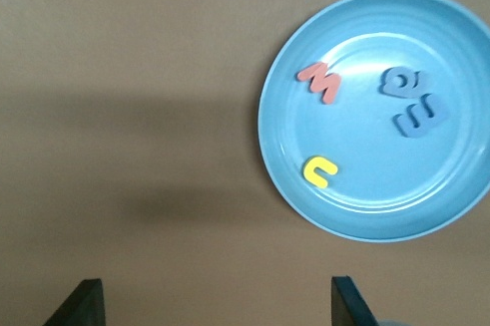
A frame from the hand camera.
Prompt: You're looking through the wrist camera. How would you move to aim straight at the blue plate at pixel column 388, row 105 (m)? Roughly is fine.
Response: 0.13 metres right; 0.07 metres up

Prompt: what is distance of the blue plate to the camera
Answer in m. Roughly is fine.
Response: Approximately 0.31 metres

